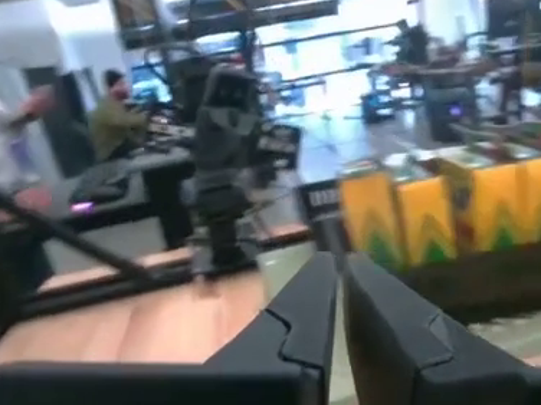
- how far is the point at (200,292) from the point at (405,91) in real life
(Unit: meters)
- 4.695 meters.
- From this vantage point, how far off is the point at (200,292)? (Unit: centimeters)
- 75.7 centimeters.
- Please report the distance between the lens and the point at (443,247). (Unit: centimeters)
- 26.7 centimeters.
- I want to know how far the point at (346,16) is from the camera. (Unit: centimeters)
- 478.8 centimeters.
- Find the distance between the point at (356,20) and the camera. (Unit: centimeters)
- 480.2 centimeters.
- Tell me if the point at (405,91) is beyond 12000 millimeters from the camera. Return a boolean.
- False
